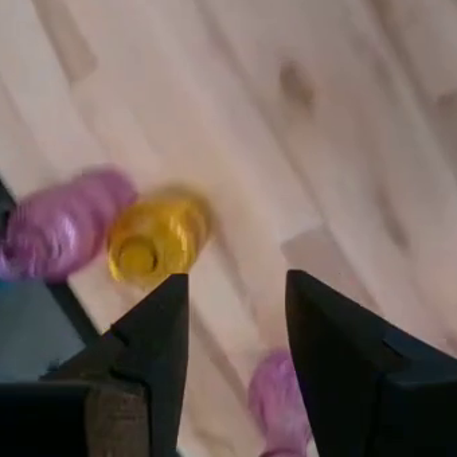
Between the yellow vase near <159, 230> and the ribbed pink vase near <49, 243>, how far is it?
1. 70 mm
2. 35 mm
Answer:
1.
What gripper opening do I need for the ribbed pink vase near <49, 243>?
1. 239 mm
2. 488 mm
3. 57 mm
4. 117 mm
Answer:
3.
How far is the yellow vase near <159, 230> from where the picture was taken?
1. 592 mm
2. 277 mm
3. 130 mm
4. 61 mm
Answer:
2.
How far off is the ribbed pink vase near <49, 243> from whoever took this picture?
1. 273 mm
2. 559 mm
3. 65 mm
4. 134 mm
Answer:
1.
